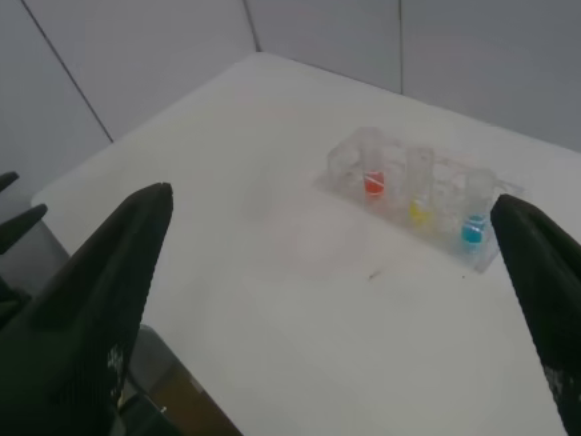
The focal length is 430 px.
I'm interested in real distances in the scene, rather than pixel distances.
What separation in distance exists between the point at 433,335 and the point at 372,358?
0.071 metres

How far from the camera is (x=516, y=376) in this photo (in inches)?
16.54

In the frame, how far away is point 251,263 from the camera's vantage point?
1.936 feet

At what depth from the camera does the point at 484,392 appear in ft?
1.370

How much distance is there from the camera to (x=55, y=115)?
2.538ft

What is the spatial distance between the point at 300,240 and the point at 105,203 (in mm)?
371

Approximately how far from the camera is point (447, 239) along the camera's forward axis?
54.2 cm

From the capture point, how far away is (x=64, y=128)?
2.607 feet

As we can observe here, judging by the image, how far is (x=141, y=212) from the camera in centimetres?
10.3

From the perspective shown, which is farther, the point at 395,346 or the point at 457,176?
the point at 457,176

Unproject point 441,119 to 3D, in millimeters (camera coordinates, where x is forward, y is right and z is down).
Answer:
(700, 246, -160)

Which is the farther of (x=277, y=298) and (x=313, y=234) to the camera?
(x=313, y=234)

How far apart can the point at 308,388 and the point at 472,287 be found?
0.717ft

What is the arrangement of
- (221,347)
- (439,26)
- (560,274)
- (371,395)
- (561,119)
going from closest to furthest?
(560,274)
(371,395)
(221,347)
(561,119)
(439,26)

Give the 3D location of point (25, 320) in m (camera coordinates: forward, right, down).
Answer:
(0.075, -0.046, 0.018)

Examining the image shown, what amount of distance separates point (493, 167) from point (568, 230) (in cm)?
13.5

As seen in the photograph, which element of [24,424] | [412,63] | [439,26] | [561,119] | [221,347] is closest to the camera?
[24,424]

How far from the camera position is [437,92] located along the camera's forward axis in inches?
27.93

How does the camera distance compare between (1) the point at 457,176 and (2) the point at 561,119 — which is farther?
(2) the point at 561,119

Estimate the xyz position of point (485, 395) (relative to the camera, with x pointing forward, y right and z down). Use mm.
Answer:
(415, 190, 173)

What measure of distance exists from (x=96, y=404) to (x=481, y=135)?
683mm

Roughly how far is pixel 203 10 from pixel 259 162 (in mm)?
376

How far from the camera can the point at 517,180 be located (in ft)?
1.904
